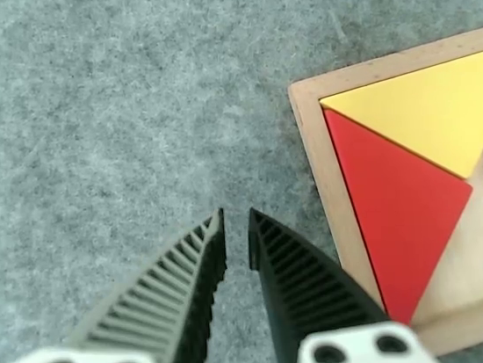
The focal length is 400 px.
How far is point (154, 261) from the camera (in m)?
0.101
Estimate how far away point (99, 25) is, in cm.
17.4
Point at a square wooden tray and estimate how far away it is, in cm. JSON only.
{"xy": [463, 311], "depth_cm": 16.2}
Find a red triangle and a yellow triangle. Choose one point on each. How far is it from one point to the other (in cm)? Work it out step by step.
Red triangle: pixel (407, 201), depth ≈ 16.1 cm
Yellow triangle: pixel (439, 111), depth ≈ 16.7 cm
Gap in the image plane ≈ 4.0 cm
Depth gap = 16.7 - 16.1 = 0.6 cm
Total distance = √(gap in the image plane² + depth gap²) = √(4.0² + 0.6²) = 4.0 cm
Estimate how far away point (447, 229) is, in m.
0.160
